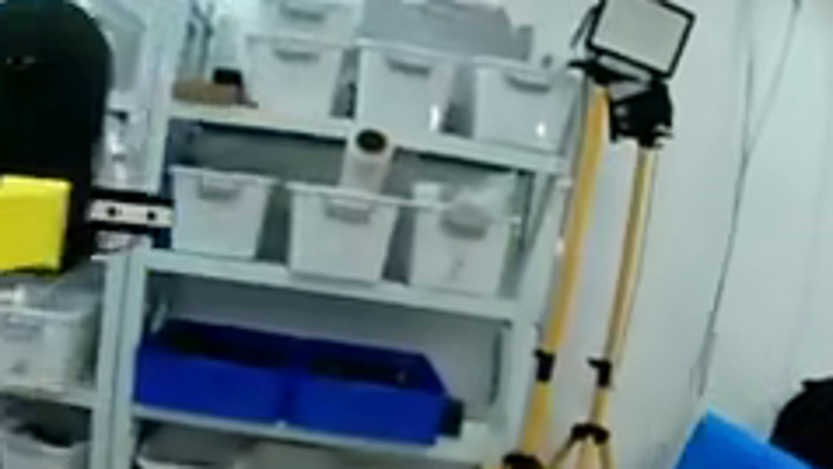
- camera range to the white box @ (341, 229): 187.5 centimeters
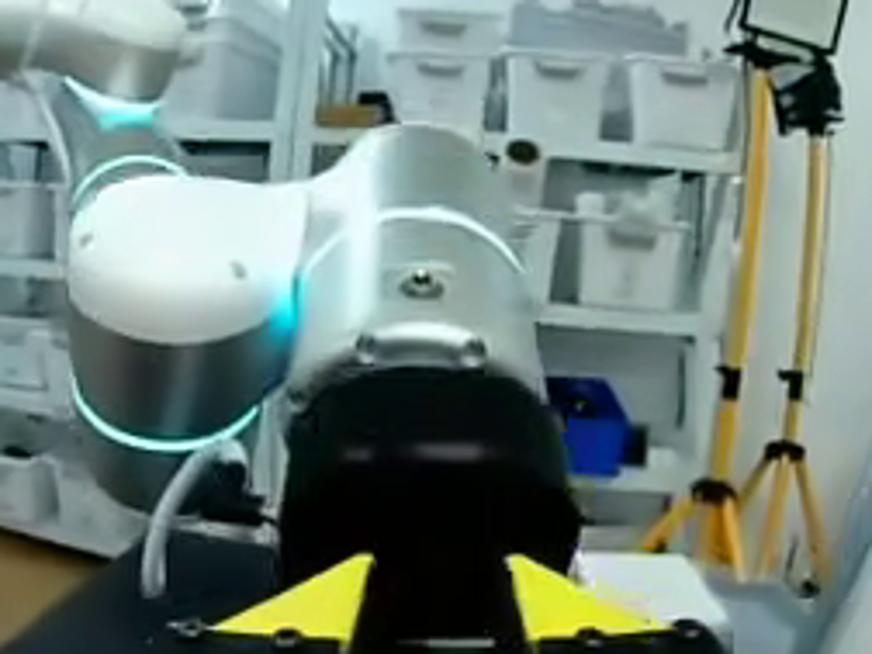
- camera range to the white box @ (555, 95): 182.1 centimeters
